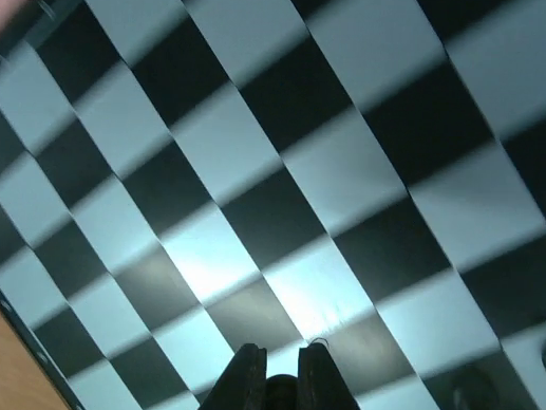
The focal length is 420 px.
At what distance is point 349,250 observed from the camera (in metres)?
0.150

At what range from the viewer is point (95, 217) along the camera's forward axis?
0.178 m

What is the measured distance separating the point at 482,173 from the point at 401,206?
0.027m

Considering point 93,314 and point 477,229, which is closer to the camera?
point 477,229

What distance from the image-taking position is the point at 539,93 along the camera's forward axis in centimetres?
12.4

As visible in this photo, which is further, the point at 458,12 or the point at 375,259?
the point at 375,259

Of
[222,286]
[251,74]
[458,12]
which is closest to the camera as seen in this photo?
[458,12]

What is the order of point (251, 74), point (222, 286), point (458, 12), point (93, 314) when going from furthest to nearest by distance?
point (93, 314) → point (222, 286) → point (251, 74) → point (458, 12)

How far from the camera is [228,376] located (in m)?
0.073

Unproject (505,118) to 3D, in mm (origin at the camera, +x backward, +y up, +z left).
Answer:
(-127, 27, -72)

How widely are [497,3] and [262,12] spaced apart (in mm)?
73

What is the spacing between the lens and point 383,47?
0.436 ft

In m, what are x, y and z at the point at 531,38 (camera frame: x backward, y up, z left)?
(-0.121, 0.049, -0.076)

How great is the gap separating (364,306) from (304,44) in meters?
0.095

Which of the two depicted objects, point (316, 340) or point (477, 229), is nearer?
point (477, 229)

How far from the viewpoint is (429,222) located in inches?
5.50

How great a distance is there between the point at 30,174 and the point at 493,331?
7.79 inches

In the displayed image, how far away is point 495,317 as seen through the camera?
140mm

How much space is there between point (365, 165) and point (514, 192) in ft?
0.158

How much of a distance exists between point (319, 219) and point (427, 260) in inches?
1.58

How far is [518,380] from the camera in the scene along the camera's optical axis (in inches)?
5.60

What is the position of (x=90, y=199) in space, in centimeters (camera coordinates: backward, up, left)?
(-17.7, 0.2, 7.8)

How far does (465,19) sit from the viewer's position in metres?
0.125
